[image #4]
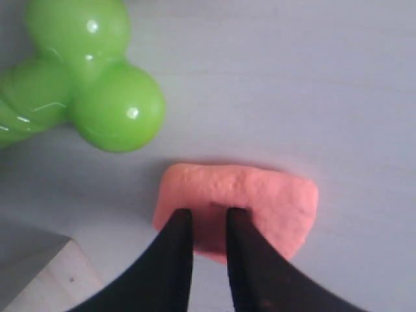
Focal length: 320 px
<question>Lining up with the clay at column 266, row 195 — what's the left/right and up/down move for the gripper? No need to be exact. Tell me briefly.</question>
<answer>Go 19 millimeters to the right and 17 millimeters up.</answer>
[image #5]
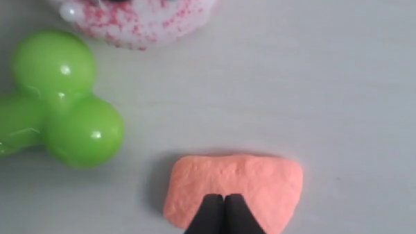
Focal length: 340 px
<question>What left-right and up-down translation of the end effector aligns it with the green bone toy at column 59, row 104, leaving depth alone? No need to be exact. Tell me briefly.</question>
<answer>Move the gripper 64 millimeters to the left and 34 millimeters up.</answer>
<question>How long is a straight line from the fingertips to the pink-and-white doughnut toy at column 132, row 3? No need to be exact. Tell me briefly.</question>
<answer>Distance is 79 millimeters.</answer>
